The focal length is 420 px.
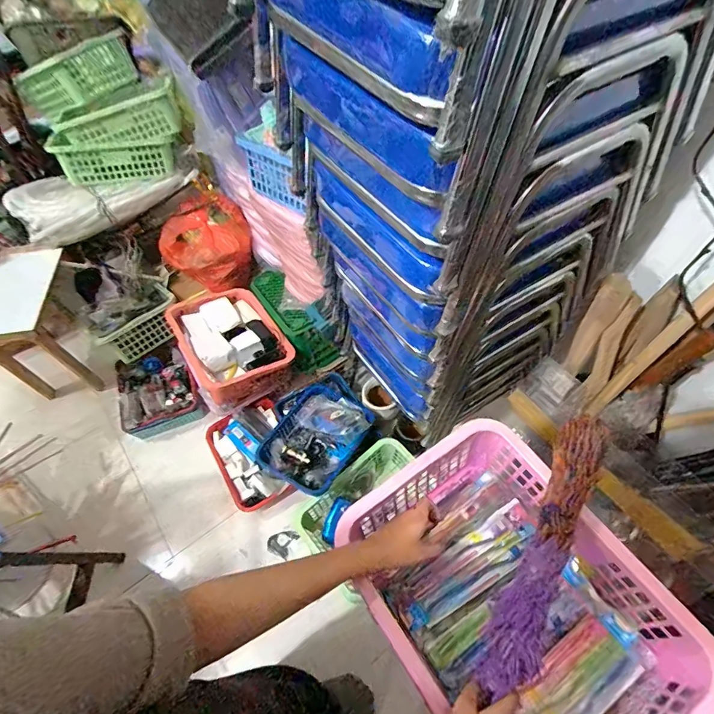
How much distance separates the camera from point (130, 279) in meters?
1.691

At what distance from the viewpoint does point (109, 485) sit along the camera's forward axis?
5.028 feet

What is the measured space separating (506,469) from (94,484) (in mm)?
1504

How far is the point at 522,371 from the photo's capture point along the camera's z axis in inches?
46.11

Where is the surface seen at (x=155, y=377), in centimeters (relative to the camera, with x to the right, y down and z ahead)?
(-75.6, 7.6, 158.4)

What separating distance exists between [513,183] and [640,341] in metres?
0.730

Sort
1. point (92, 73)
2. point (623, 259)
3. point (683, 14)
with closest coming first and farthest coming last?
point (683, 14) < point (623, 259) < point (92, 73)

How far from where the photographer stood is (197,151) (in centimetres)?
145.6

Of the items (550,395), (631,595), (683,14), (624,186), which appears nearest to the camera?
(683,14)

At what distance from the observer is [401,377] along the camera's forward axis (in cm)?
111.7

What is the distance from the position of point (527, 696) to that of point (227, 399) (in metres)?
1.190

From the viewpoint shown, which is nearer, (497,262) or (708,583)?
(497,262)

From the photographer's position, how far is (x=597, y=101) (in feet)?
1.460

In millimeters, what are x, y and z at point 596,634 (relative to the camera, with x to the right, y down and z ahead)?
(332, 385, 585)

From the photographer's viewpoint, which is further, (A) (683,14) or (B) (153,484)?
(B) (153,484)

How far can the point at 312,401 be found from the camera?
1.457 metres

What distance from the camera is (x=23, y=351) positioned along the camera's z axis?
1735 millimetres

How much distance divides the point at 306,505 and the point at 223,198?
1.178m

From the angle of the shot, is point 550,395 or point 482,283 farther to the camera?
point 550,395

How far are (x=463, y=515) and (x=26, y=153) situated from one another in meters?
2.321

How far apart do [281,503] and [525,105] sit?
1.361 metres

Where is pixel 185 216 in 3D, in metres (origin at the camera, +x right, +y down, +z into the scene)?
(-0.671, -0.552, 1.652)

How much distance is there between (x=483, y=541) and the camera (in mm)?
639
